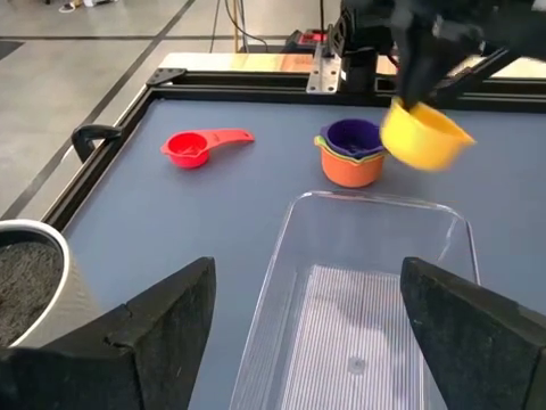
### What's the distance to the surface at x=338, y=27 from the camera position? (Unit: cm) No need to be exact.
Approximately 55 cm.

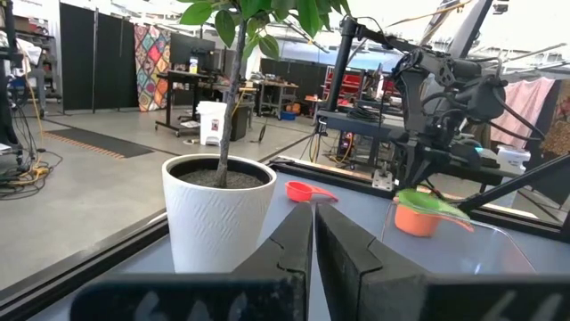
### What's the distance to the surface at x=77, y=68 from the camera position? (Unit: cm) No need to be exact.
Approximately 462 cm.

